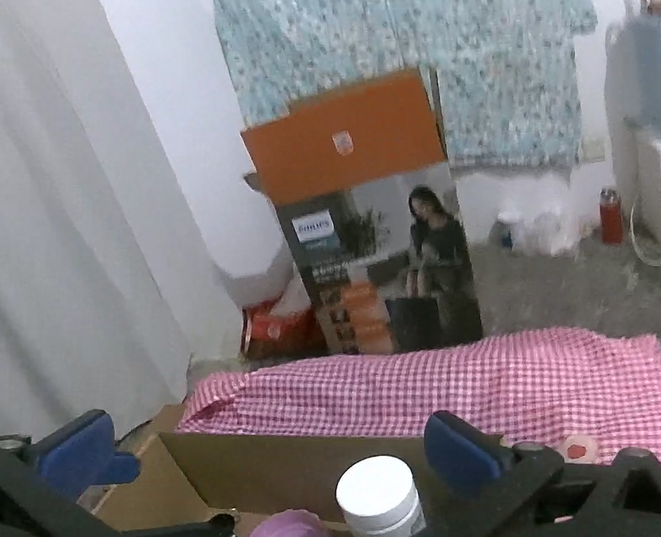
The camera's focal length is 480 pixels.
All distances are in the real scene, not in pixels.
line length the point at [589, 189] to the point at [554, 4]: 66 cm
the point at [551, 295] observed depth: 140 cm
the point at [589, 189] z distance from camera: 160 cm
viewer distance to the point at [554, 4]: 134 cm
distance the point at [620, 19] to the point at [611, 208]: 66 cm
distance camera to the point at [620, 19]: 128 cm
